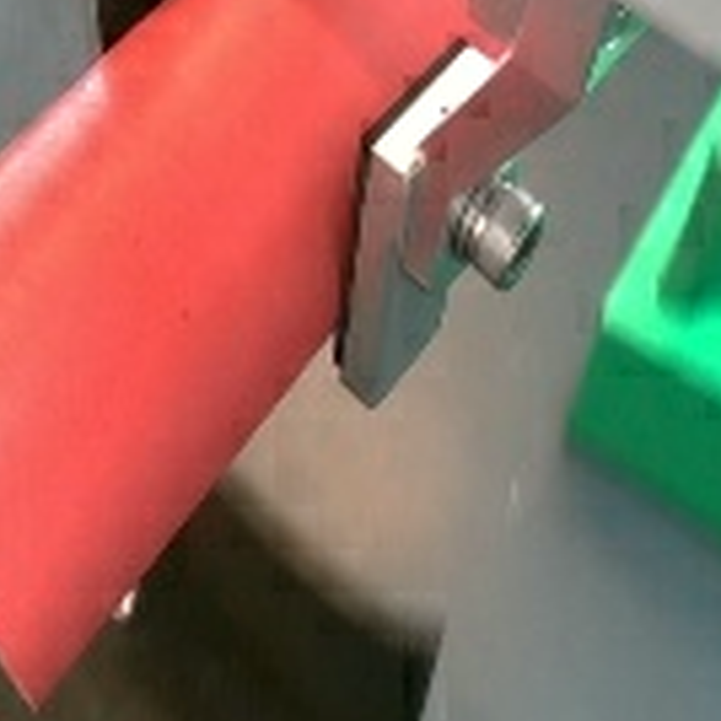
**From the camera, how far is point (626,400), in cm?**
It's about 33.1 cm away.

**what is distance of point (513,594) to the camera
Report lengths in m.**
About 0.313 m.

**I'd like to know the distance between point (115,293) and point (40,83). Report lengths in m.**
I get 0.344 m.

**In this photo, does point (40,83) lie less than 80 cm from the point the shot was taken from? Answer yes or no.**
yes

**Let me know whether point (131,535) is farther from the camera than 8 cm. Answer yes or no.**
yes

